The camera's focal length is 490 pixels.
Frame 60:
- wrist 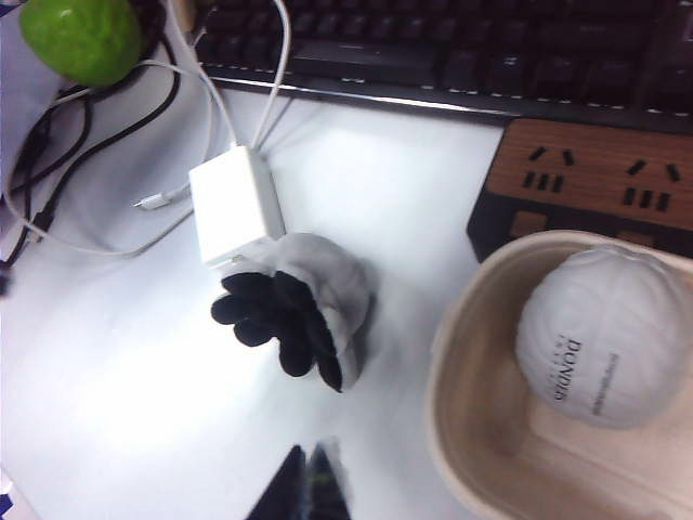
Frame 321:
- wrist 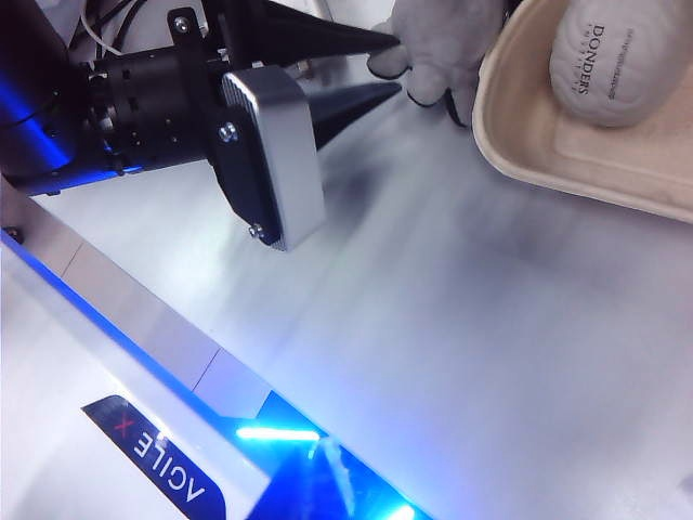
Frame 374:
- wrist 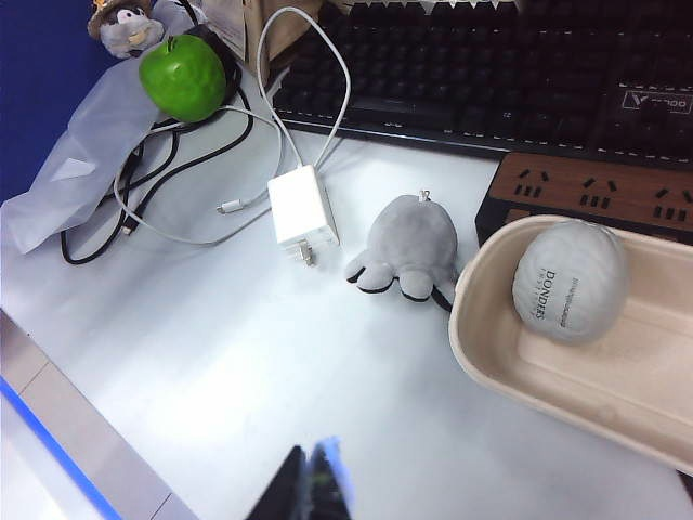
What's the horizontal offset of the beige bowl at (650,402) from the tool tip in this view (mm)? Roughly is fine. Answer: right 174 mm
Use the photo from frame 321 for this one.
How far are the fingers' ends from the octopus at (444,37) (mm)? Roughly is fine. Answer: 221 mm
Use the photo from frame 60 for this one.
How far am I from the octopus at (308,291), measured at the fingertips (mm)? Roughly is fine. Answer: 120 mm
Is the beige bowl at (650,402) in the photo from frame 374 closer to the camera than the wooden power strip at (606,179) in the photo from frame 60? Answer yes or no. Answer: no
